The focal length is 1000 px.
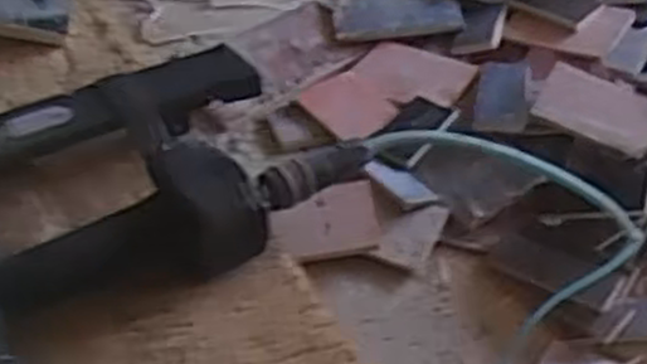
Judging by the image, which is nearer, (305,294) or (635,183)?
(305,294)

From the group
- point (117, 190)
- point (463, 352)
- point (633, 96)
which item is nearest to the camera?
point (117, 190)

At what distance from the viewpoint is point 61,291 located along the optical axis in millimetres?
537

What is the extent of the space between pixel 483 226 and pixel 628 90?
391mm

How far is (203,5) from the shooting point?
189.2 centimetres

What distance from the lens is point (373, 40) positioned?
1808 millimetres

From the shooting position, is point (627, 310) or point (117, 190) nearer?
point (117, 190)

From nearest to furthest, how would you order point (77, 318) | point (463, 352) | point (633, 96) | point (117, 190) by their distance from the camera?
point (77, 318)
point (117, 190)
point (463, 352)
point (633, 96)

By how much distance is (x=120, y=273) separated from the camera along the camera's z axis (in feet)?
1.817

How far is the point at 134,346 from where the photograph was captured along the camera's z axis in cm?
52.9

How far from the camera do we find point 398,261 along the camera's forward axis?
1437mm

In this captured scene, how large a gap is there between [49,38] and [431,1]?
4.048 feet

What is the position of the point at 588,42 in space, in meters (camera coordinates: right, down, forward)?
(0.467, -0.246, 1.755)

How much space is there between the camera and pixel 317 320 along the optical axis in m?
0.564

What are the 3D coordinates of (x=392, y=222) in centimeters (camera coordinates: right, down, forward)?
(10.2, 6.0, 147.3)

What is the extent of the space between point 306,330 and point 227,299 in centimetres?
4.9

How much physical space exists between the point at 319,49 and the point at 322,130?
9.69 inches

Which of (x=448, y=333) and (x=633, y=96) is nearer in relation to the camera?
(x=448, y=333)

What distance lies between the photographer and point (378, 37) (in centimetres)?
181.9

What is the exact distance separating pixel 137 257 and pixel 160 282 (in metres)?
0.019

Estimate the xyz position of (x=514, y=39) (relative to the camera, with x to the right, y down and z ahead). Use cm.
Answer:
(33.6, -25.0, 176.0)

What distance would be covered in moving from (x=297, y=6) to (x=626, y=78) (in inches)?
24.58

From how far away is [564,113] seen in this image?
1.623 metres
